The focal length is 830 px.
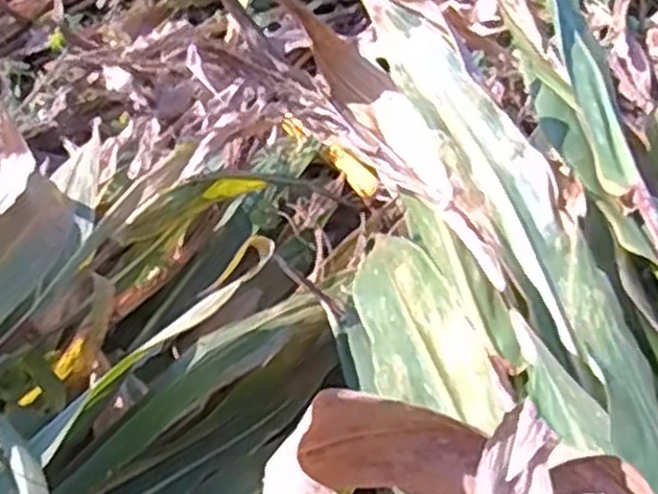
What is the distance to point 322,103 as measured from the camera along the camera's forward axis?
102.5 centimetres

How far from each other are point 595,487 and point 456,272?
425 mm

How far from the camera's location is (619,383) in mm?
588

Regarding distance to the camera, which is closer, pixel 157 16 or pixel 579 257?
pixel 579 257

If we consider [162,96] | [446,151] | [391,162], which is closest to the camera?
[446,151]

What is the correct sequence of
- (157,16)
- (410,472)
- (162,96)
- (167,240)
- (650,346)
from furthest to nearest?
(157,16), (162,96), (167,240), (650,346), (410,472)

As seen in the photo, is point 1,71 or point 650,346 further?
point 1,71

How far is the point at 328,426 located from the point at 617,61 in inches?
65.24

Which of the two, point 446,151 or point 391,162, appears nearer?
point 446,151

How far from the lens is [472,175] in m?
0.81

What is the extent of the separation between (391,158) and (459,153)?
179 millimetres

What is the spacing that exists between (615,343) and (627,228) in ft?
0.62

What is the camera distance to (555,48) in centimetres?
102.5

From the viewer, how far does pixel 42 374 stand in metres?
0.98

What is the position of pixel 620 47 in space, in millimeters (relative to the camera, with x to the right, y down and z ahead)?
(674, -461, 1900)

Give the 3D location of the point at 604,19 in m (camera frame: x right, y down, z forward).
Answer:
(0.683, -0.565, 2.041)

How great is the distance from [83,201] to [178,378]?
42.8cm

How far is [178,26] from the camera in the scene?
7.273ft

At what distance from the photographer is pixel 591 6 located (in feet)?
6.95

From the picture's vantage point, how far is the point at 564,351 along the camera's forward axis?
689 mm

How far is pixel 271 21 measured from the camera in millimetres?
2423

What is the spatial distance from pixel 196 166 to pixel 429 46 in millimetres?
442

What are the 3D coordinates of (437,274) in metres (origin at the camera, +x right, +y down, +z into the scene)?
(0.119, 0.030, 0.908)
